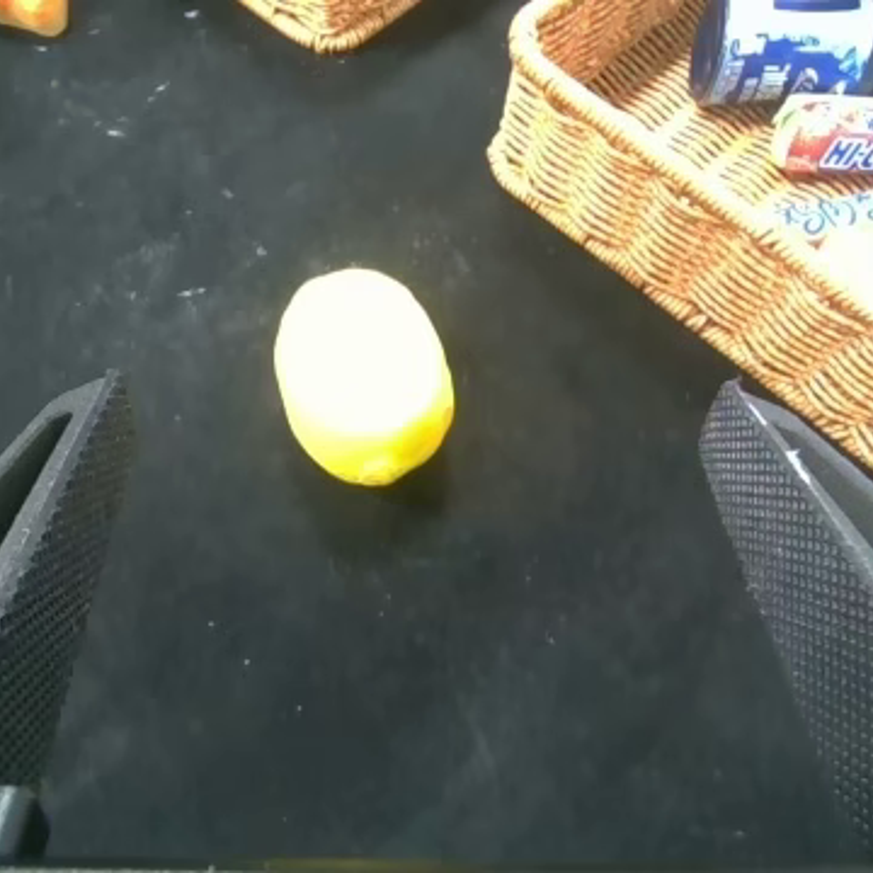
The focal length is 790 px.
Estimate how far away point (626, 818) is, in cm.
25.7
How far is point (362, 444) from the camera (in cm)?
26.7
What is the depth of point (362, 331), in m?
0.275
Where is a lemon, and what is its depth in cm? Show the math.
Location: (367, 389)
Edge pixels: (328, 274), (396, 479)
Apparent size = √((396 - 328)² + (479 - 274)²) = 216 px
Physical size ≈ 7.9 cm
Depth = focal length · physical size / apparent size = 790 · 7.9 / 216 = 28.9 cm
